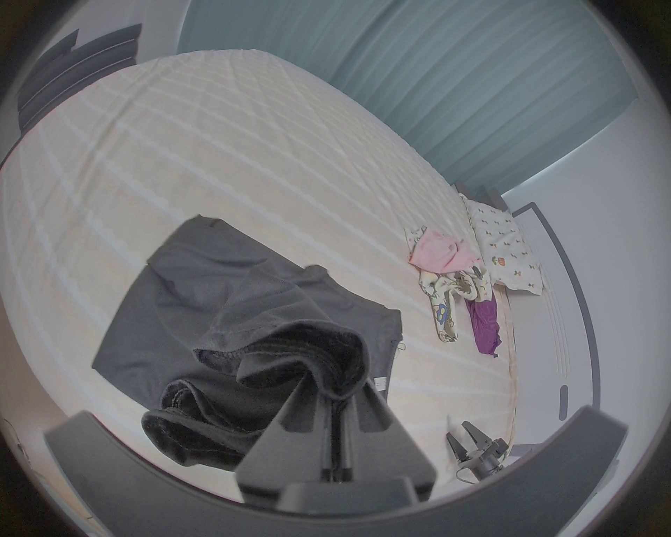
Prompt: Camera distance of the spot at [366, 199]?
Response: 40.2 cm

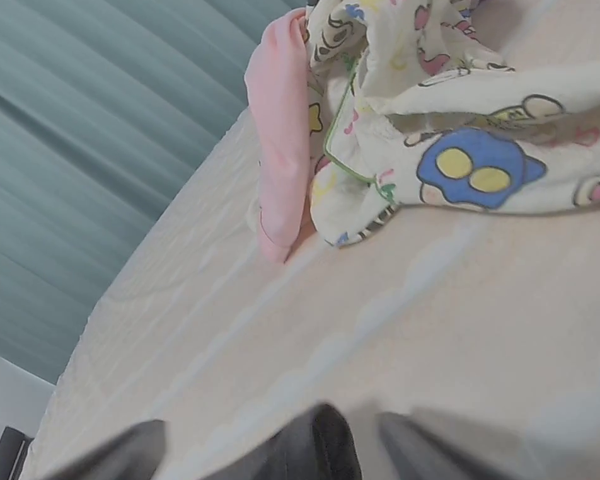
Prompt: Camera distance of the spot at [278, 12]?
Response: 118.9 cm

